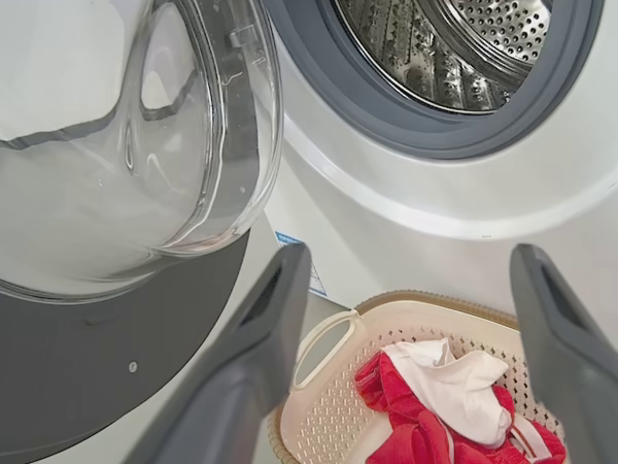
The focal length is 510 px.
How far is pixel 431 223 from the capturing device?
50.5cm

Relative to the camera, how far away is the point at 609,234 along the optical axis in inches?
13.93

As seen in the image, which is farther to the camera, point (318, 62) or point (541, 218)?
point (318, 62)

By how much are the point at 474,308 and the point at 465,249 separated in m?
0.073

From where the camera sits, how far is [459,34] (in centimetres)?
67.5

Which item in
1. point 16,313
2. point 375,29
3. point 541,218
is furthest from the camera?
point 375,29

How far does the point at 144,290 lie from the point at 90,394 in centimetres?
7.1

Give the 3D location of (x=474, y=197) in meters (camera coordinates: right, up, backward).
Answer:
(0.152, 0.031, -0.455)

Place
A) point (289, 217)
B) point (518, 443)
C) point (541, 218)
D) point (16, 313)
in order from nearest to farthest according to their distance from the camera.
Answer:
point (16, 313), point (541, 218), point (518, 443), point (289, 217)

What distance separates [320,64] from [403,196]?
0.160 meters

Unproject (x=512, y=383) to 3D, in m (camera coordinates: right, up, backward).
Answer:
(0.206, -0.154, -0.509)

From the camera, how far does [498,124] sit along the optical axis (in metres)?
0.382

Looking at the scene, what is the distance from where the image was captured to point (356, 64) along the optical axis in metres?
0.526

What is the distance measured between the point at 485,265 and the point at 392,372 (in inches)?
6.13

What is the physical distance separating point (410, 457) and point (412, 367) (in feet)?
0.283

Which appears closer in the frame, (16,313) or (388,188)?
(16,313)

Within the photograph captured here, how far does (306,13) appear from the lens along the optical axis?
1.624ft

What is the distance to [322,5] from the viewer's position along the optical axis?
1.657ft

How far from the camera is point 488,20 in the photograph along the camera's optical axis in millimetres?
659

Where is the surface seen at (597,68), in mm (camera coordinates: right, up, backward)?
(191, 108, -304)

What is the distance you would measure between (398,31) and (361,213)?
0.796ft

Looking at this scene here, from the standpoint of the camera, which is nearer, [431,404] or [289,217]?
[431,404]

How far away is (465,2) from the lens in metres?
0.664
